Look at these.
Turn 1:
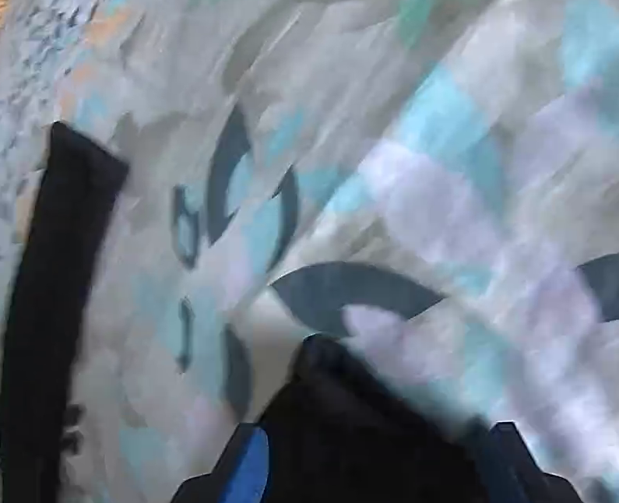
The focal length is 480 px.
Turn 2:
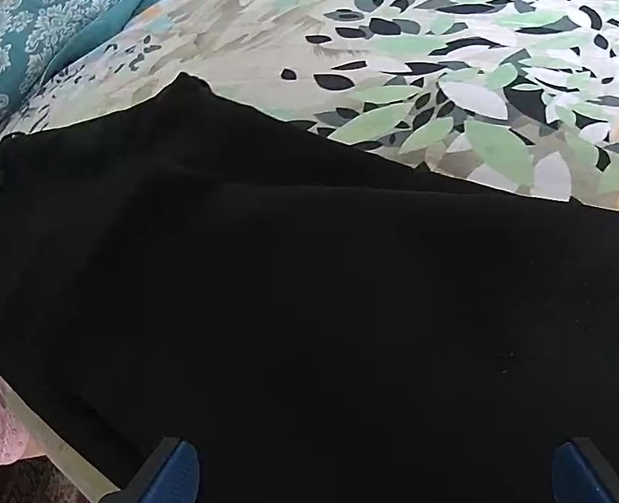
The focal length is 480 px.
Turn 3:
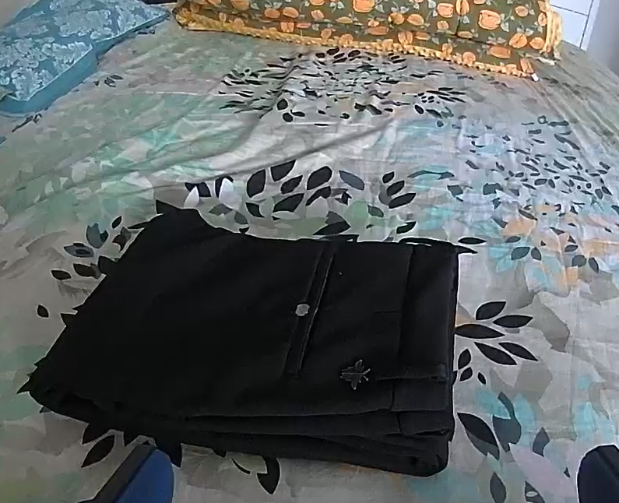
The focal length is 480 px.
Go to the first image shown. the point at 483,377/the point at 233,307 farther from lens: The point at 233,307
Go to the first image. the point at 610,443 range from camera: 9.5 cm
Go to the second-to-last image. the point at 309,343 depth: 18.0 cm
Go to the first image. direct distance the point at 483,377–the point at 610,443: 4.0 cm
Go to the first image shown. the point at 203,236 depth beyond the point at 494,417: 8.6 cm
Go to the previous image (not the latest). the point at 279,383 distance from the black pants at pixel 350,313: 3.8 cm
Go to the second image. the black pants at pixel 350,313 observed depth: 18.1 cm
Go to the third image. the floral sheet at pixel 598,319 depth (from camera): 41.3 cm
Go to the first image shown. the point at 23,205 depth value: 37.2 cm
